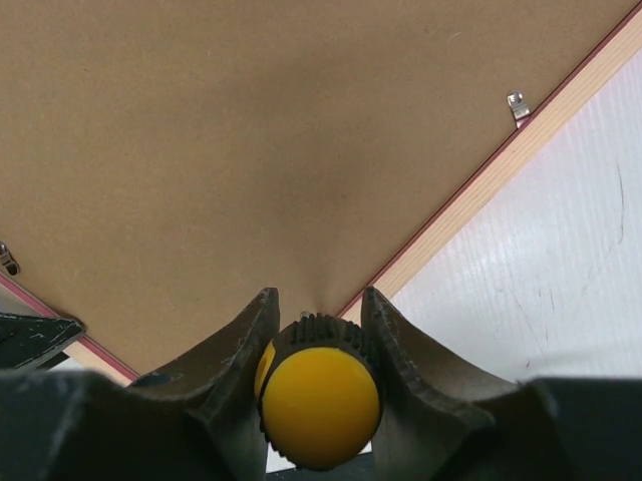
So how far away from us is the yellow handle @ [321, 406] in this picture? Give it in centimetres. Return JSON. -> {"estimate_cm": 8.8}
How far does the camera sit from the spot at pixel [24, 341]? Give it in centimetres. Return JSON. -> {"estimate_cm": 26.3}
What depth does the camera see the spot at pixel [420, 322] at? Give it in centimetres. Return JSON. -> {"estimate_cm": 28.3}
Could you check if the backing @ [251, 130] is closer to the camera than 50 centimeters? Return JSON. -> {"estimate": true}
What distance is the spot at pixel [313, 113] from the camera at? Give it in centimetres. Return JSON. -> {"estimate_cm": 24.2}
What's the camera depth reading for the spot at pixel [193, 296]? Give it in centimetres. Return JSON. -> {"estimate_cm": 28.0}
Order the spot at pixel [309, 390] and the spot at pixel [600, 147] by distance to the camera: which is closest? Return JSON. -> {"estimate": "spot at pixel [309, 390]"}
